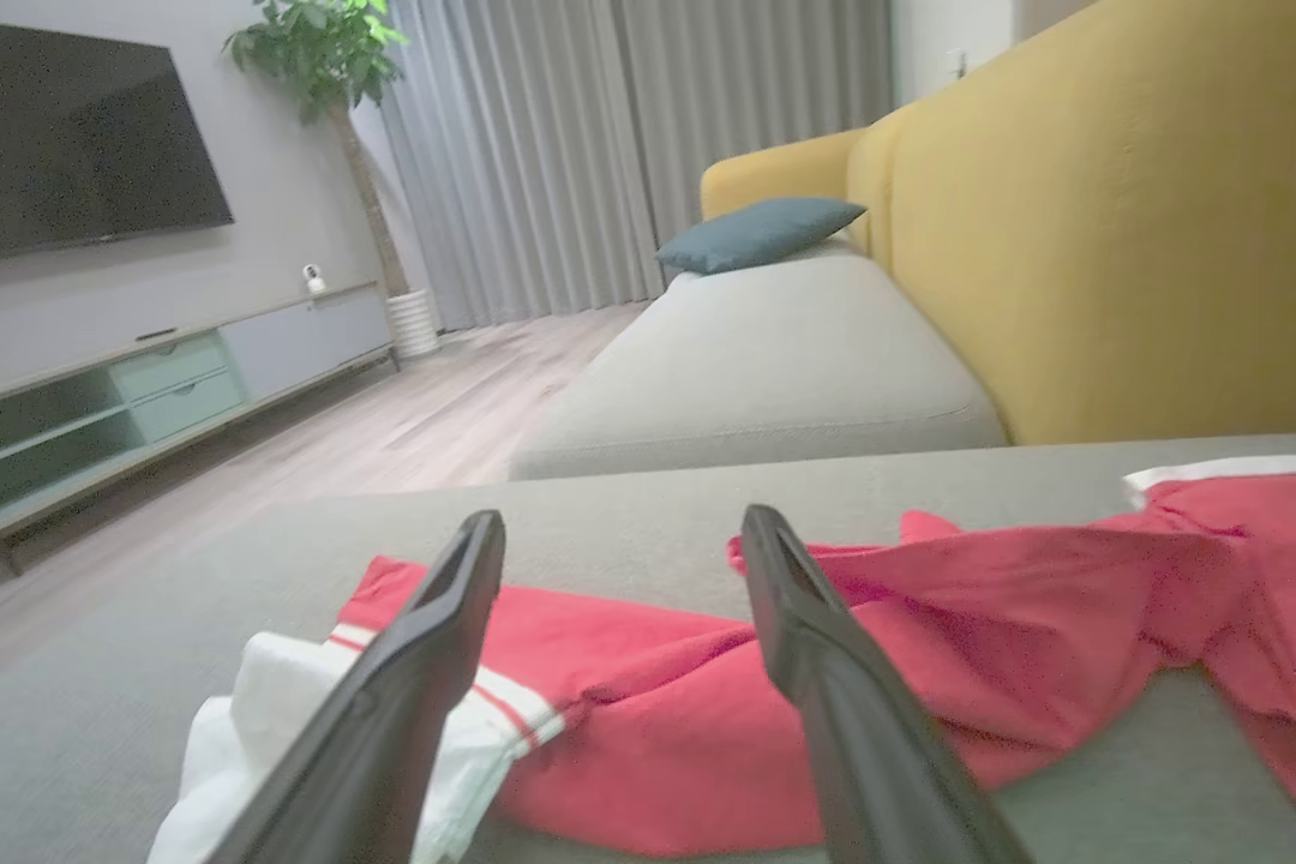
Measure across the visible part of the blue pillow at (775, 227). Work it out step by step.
Physical span: about 51.4 cm
Edges: (671, 266), (846, 202)
Apparent span = sqrt((846 - 671)^2 + (266 - 202)^2) = 186 px
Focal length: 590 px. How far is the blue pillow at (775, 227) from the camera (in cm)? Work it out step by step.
Depth = focal length * physical span / apparent span = 590 * 51.4 / 186 = 163.0 cm
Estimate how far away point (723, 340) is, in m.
0.851
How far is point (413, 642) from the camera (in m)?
0.077
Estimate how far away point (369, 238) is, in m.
3.562
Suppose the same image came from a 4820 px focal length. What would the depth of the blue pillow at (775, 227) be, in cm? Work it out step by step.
Depth = focal length * physical span / apparent span = 4820 * 51.4 / 186 = 1332.0 cm
